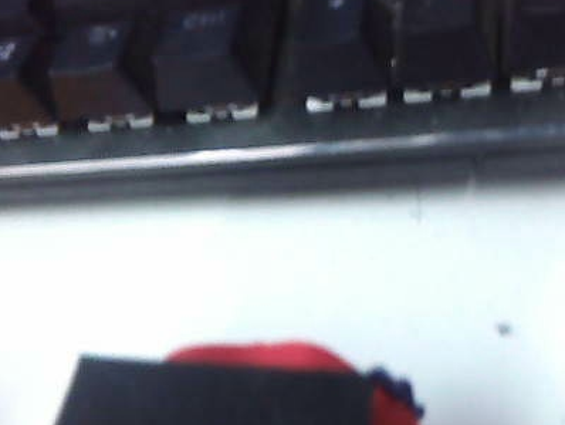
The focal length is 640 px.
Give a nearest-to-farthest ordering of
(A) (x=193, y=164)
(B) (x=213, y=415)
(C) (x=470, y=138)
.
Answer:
(B) (x=213, y=415), (C) (x=470, y=138), (A) (x=193, y=164)

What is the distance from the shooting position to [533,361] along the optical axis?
0.12m

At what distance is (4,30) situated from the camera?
0.506ft

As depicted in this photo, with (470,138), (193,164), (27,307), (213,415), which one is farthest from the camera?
(27,307)

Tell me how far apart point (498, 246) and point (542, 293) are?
0.01m

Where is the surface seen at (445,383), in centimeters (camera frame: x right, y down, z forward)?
(3.0, 3.2, 11.8)

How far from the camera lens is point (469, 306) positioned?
125mm

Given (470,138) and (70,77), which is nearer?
(470,138)

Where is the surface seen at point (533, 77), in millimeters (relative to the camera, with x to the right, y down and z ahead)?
(45, -24, 114)

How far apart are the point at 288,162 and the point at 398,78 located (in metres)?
0.03

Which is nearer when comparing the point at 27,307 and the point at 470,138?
the point at 470,138

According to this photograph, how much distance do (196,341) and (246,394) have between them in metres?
0.07

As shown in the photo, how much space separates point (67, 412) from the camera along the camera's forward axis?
7.4 centimetres

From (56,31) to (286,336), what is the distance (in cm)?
8.5

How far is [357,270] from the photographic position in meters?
0.14

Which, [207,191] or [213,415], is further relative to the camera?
[207,191]

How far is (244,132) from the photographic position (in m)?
0.13

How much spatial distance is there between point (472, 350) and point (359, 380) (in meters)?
0.06

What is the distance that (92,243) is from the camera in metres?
0.16

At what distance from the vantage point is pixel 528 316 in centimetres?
12.0

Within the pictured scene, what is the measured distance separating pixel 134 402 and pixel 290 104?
7.6 centimetres

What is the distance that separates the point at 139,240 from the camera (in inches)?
6.28

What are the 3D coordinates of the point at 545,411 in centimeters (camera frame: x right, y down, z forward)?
(4.6, 3.5, 11.0)
